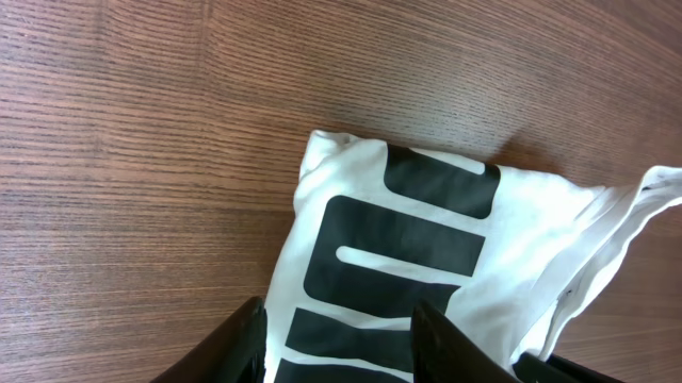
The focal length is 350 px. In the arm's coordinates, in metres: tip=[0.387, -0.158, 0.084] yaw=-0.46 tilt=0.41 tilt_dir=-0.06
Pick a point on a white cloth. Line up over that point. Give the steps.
White cloth: pixel (557, 229)
Going straight down, the gripper lands at: (270, 205)
Gap right in the image ≈ 0.160 m
Gap up in the image ≈ -0.020 m
Image right, in the arm's axes = (cos(yaw), sin(yaw)) = (cos(-0.46), sin(-0.46)) = (0.896, -0.444)
Image up, in the arm's axes = (-sin(yaw), cos(yaw)) = (0.444, 0.896)
Move = gap right * image right + gap up * image up = 0.160 * (0.896, -0.444) + (-0.020) * (0.444, 0.896) = (0.134, -0.089) m
New position = tip + move = (0.387, -0.158) + (0.134, -0.089) = (0.521, -0.247) m
Length of the move = sqrt(0.134^2 + (-0.089)^2) = 0.161 m
Lined up before the move (within 0.02 m)? 0.161 >= 0.02, so no
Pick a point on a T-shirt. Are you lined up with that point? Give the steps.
T-shirt: pixel (443, 229)
Going straight down, the gripper lands at: (270, 205)
Gap right in the image ≈ 0.078 m
Gap up in the image ≈ -0.009 m
Image right, in the arm's axes = (cos(yaw), sin(yaw)) = (cos(-0.46), sin(-0.46)) = (0.896, -0.444)
Image up, in the arm's axes = (-sin(yaw), cos(yaw)) = (0.444, 0.896)
Move = gap right * image right + gap up * image up = 0.078 * (0.896, -0.444) + (-0.009) * (0.444, 0.896) = (0.066, -0.043) m
New position = tip + move = (0.387, -0.158) + (0.066, -0.043) = (0.453, -0.201) m
Length of the move = sqrt(0.066^2 + (-0.043)^2) = 0.079 m
Lined up (within 0.02 m)? 0.079 >= 0.02, so no
